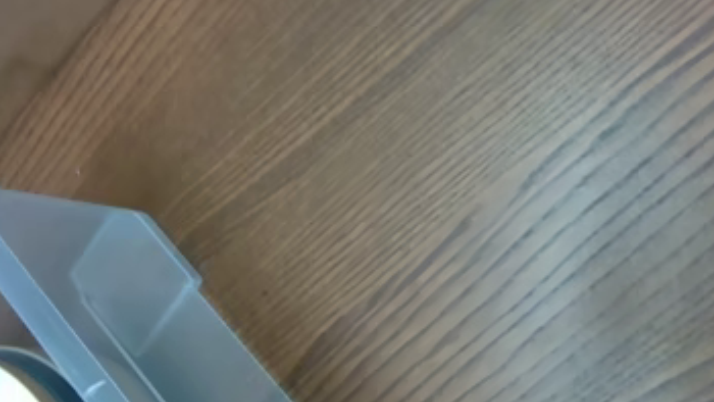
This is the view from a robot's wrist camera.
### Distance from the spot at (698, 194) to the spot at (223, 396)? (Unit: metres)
About 0.292 m.

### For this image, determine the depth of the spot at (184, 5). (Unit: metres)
About 0.425 m.

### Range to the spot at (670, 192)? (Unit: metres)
About 0.295 m.

